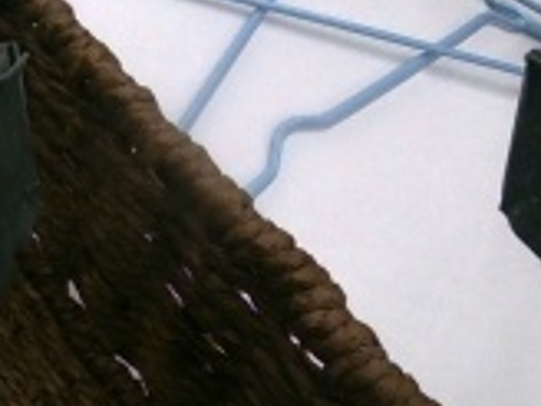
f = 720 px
the spot at pixel (77, 94) distance from lens: 14 cm
the spot at pixel (371, 203) distance from lens: 29 cm
the spot at pixel (338, 47) distance from lens: 33 cm
the spot at pixel (305, 24) distance from lens: 33 cm
the spot at pixel (80, 216) distance from lens: 18 cm
the spot at pixel (1, 394) distance from lens: 21 cm
